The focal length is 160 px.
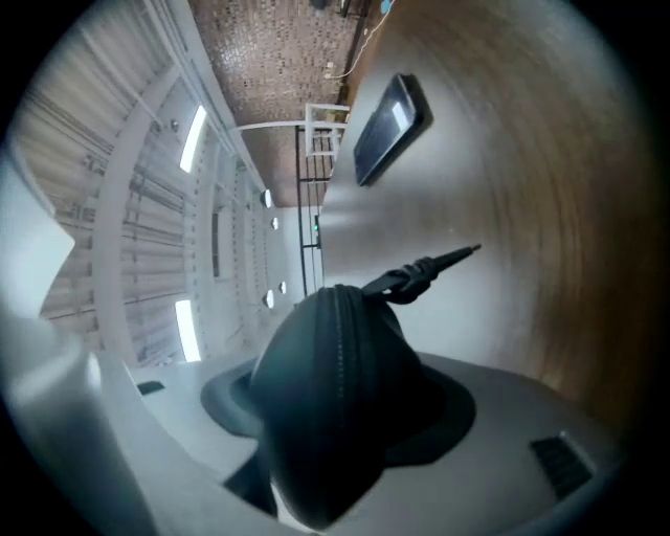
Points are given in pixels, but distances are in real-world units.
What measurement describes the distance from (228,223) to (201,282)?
1.641 m

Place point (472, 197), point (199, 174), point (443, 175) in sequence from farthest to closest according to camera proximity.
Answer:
point (199, 174) > point (443, 175) > point (472, 197)

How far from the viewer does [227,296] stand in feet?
12.256

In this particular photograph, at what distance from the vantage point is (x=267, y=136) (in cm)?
330.6

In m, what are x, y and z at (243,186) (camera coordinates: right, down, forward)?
(-3.028, -2.648, 4.449)

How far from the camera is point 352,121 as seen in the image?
282mm

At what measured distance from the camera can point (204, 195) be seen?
2.548m

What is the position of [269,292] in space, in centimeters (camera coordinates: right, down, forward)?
(-194.5, 78.3, 445.2)

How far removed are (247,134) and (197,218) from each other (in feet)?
8.513

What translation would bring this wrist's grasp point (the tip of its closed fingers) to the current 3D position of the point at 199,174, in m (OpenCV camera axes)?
(-2.957, -2.078, 2.391)

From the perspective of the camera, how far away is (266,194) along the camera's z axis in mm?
4487

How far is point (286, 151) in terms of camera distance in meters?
4.042

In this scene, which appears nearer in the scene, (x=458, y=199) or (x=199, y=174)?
(x=458, y=199)

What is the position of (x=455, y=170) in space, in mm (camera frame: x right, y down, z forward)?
(99, -78, 96)

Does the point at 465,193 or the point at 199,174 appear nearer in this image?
the point at 465,193

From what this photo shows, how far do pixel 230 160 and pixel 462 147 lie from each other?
5.744m

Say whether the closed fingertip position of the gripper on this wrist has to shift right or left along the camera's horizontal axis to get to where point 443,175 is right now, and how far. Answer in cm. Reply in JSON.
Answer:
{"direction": "right", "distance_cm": 10.3}

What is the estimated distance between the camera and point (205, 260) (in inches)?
100.73

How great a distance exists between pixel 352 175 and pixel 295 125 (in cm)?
431.7

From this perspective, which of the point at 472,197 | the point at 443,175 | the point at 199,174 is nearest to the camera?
the point at 472,197

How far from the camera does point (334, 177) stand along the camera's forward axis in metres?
0.521

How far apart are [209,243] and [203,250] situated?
0.632 feet

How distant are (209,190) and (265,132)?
2137mm

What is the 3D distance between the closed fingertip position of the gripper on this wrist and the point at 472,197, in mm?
152

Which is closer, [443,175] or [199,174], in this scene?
[443,175]

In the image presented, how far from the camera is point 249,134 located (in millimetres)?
3079
